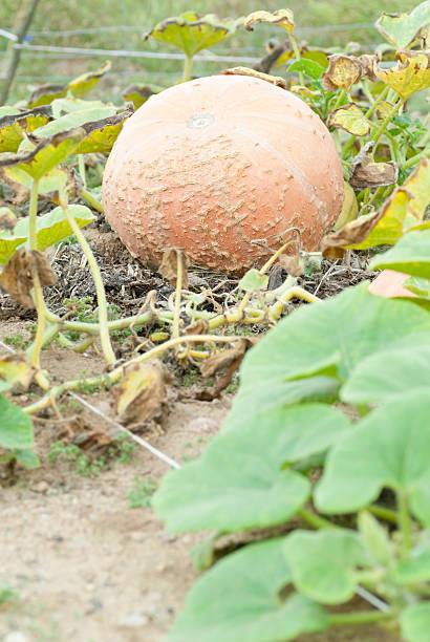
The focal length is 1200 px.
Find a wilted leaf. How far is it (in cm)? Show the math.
Location: (193, 31)
Opposite edges: (144, 36), (241, 23)
Apparent span = √((241 − 144)² + (36 − 23)²) = 98 px
Physical span ≈ 19.8 cm
Distance from the camera = focal length × physical span / apparent span = 1200 × 19.8 / 98 = 242.4 cm
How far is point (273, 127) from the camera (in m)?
2.080
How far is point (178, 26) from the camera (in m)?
2.377
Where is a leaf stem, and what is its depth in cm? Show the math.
Location: (98, 283)
Opposite edges: (62, 195), (114, 361)
Apparent span = √((114 − 62)² + (361 − 195)²) = 174 px
Physical span ≈ 24.8 cm
Distance from the camera = focal length × physical span / apparent span = 1200 × 24.8 / 174 = 171.0 cm
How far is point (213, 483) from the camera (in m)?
1.236
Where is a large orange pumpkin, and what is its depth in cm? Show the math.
Location: (222, 174)
Opposite edges: (103, 185), (340, 164)
Apparent span = √((340 − 103)² + (185 − 164)²) = 238 px
Physical span ≈ 41.2 cm
Distance from the camera = focal length × physical span / apparent span = 1200 × 41.2 / 238 = 207.7 cm
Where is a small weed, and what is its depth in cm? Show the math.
Location: (93, 464)
Opposite edges: (47, 458), (131, 454)
Apparent span = √((131 − 47)² + (458 − 454)²) = 84 px
Physical span ≈ 10.8 cm
Distance from the camera = focal length × physical span / apparent span = 1200 × 10.8 / 84 = 154.3 cm
